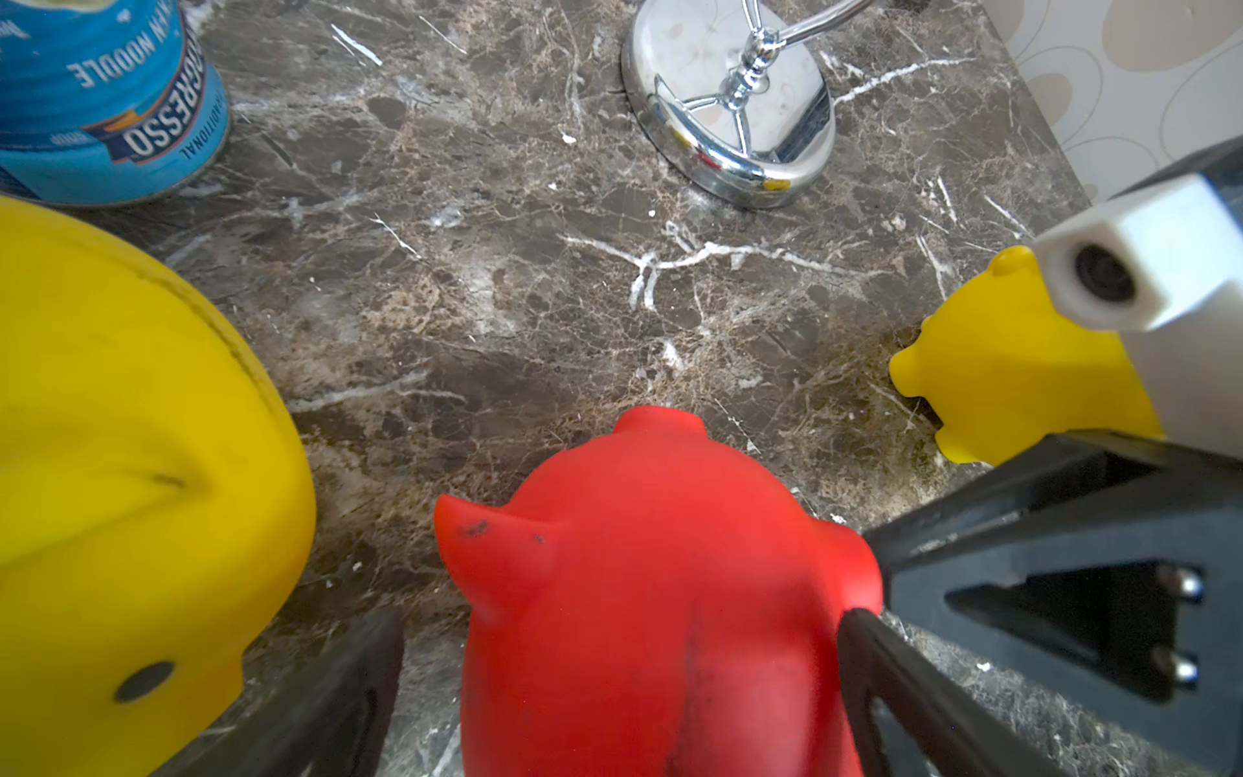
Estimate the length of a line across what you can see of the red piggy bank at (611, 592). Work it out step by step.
Physical size ≈ 10.1 cm
Endpoints: (463, 592), (881, 592)
Size in pixels = 881 - 463 = 418 px
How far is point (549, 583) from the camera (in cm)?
9.1
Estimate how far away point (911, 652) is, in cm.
7.9
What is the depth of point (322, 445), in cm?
15.7
